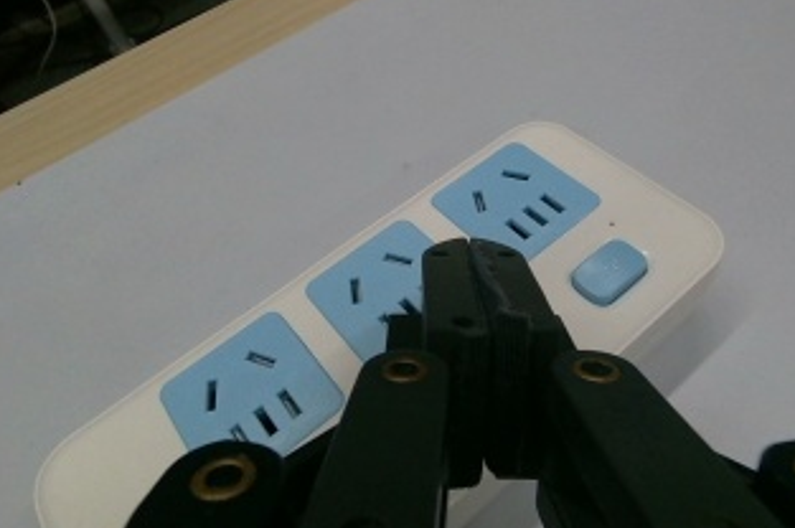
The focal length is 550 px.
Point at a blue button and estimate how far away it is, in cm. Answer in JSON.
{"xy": [608, 275], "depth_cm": 13.1}
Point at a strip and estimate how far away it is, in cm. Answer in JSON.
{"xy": [311, 310], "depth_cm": 13.7}
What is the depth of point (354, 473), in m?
0.057
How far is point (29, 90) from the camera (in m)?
1.216
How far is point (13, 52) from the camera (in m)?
1.316
